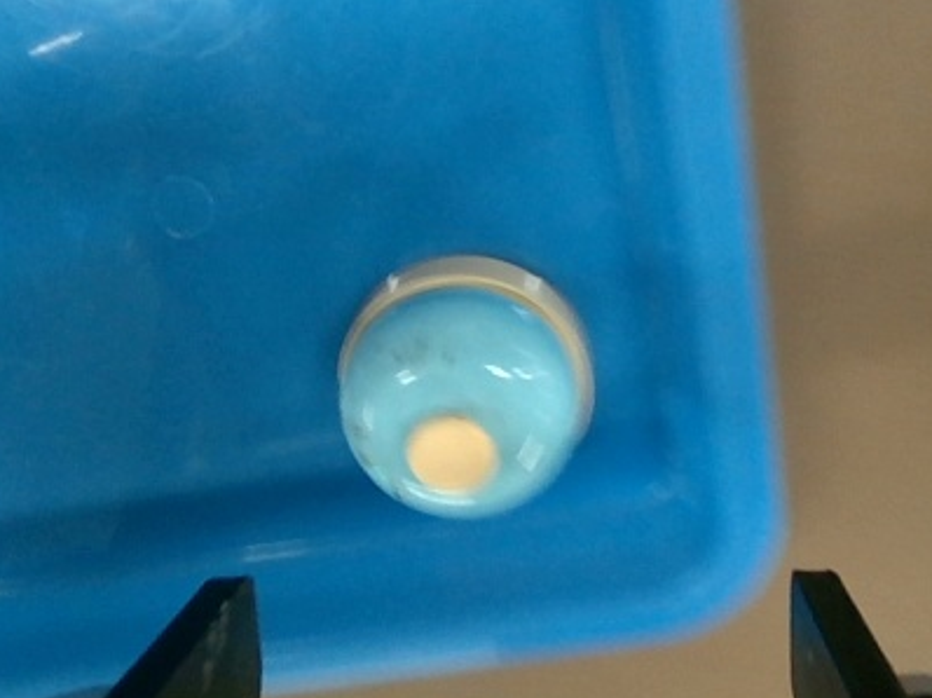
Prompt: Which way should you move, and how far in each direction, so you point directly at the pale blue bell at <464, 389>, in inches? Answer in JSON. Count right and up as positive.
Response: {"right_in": -0.6, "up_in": 0.9}

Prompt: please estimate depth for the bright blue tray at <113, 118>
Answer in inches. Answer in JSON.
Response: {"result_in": 8.9}

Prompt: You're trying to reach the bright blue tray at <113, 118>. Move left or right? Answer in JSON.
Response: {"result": "left"}

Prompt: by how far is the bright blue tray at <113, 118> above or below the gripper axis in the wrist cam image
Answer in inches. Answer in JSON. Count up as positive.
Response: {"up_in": 3.5}

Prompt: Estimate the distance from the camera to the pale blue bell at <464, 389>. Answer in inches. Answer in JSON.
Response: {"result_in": 8.4}

